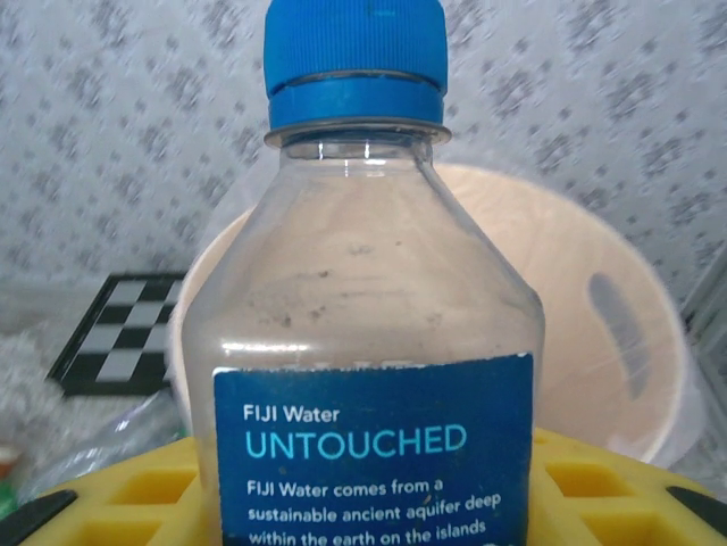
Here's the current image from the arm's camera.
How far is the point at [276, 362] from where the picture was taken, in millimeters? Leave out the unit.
54
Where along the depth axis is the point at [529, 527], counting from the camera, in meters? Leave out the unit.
0.06
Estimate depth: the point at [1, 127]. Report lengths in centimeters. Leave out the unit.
53
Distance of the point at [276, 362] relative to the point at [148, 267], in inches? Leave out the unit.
27
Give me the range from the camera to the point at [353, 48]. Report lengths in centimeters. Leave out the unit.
7
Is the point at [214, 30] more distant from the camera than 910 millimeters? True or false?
false
